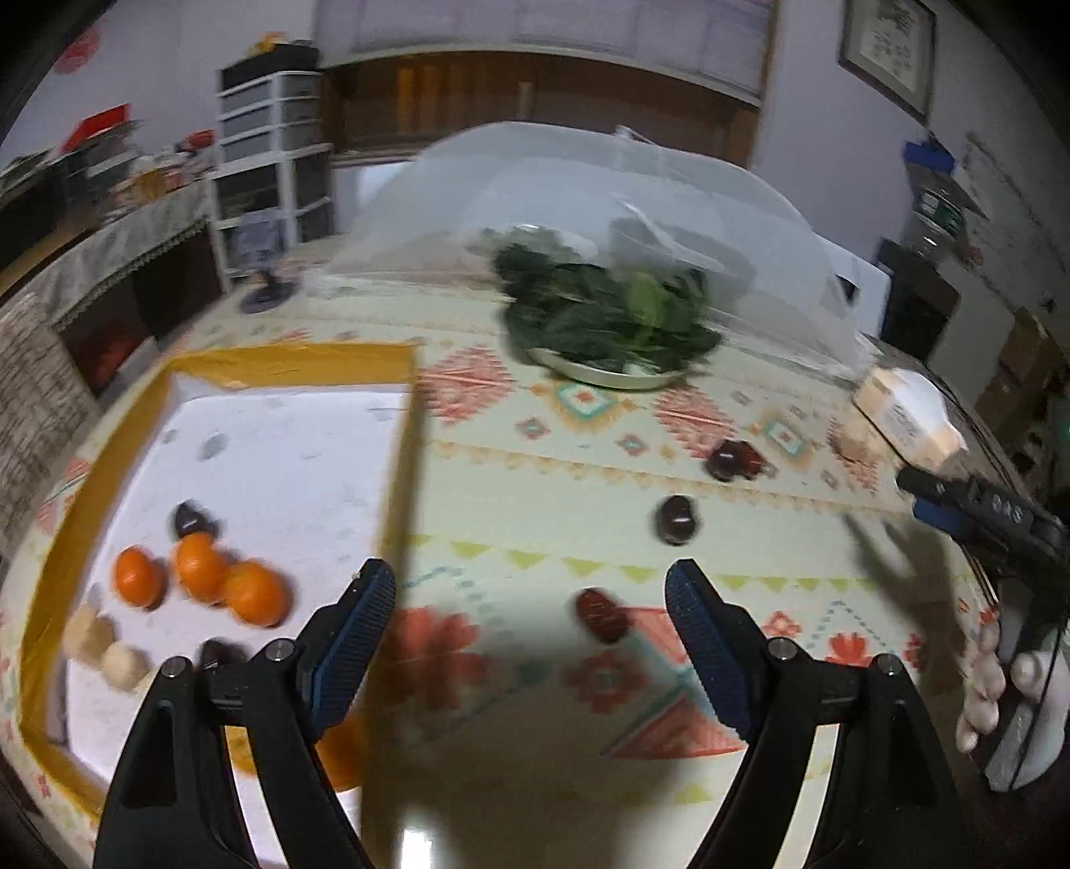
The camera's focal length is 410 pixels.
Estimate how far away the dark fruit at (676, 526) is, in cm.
22.5
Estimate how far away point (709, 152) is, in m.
1.08
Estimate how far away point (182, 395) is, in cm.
25.5
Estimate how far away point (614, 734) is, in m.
0.15
